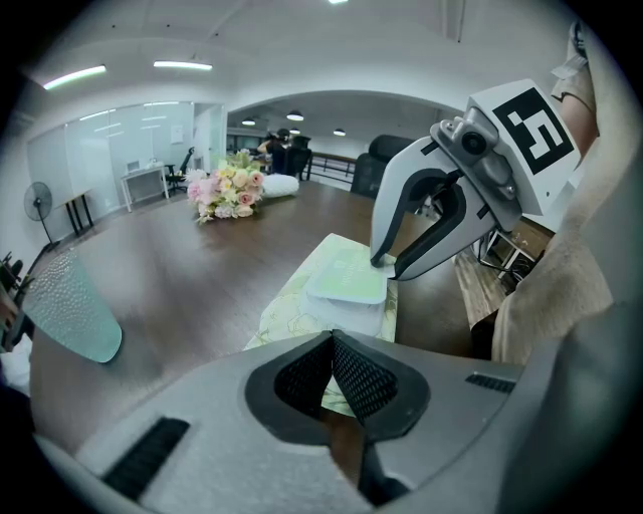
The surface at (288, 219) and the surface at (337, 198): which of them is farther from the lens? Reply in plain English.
I think the surface at (337, 198).

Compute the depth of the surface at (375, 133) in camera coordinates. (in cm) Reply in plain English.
Estimated at 310.5 cm.

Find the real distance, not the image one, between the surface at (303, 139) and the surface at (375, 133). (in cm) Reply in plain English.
Estimated: 253.4 cm.

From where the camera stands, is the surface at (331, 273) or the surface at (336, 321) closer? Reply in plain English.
The surface at (336, 321) is the nearer one.

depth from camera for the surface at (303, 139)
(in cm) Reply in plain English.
I'd estimate 175.8 cm.

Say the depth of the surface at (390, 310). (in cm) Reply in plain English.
Approximately 12.5 cm.

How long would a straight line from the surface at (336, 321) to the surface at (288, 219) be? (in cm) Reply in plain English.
It comes to 31.9 cm.

